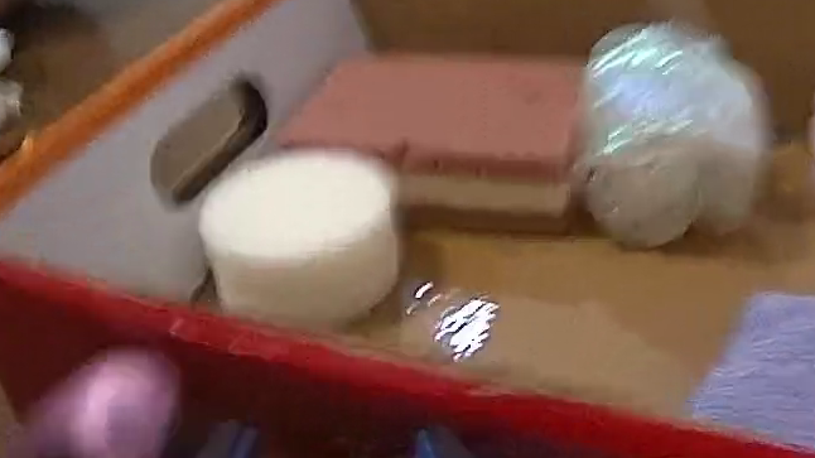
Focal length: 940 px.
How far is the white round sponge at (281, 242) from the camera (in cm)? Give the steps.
Real size ≈ 5.9 cm
Opposite edges: (203, 249), (400, 233)
Apparent size = √((400 − 203)² + (249 − 233)²) = 198 px
Distance = focal length × real size ÷ apparent size = 940 × 5.9 ÷ 198 = 28.0 cm
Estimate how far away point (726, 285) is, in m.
0.27
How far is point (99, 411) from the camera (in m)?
0.16
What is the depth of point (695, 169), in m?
0.27
